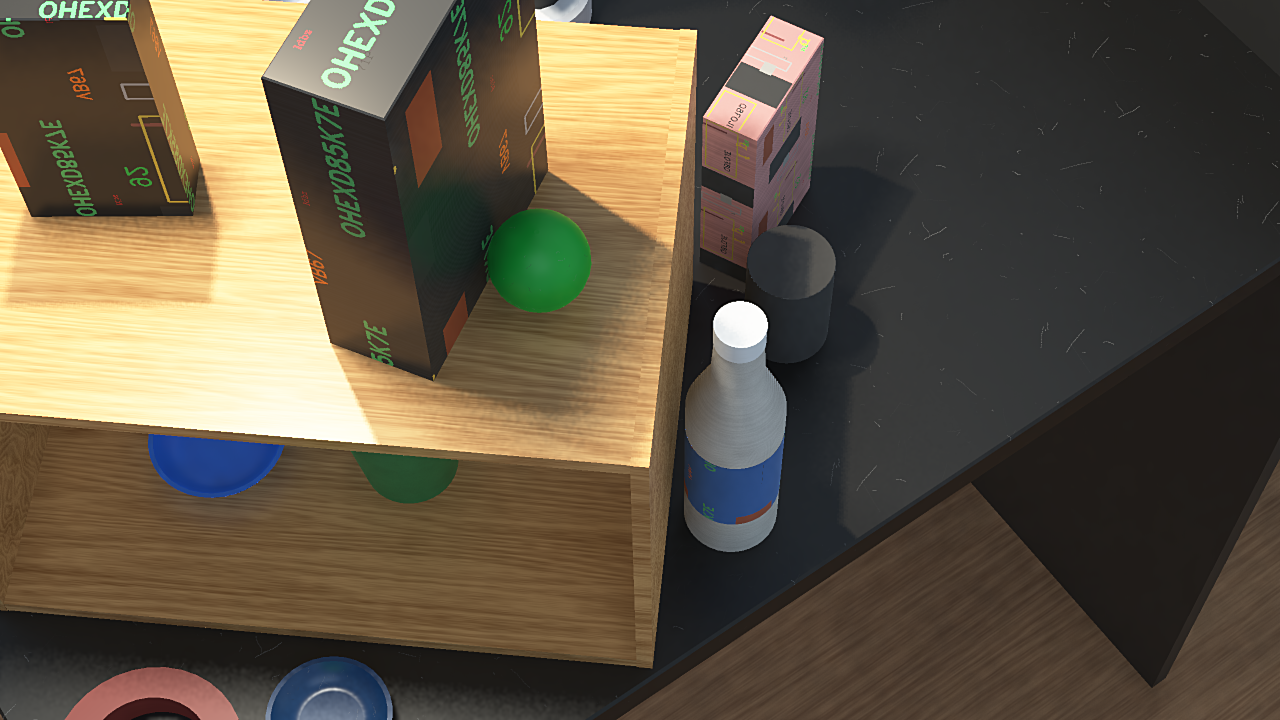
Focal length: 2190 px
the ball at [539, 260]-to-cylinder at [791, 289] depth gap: 0.3 metres
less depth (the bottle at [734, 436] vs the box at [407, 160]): the box
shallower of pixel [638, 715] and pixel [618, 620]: pixel [618, 620]
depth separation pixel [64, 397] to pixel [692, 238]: 0.3 metres
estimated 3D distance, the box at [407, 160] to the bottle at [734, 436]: 0.3 metres
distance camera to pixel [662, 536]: 1.3 metres
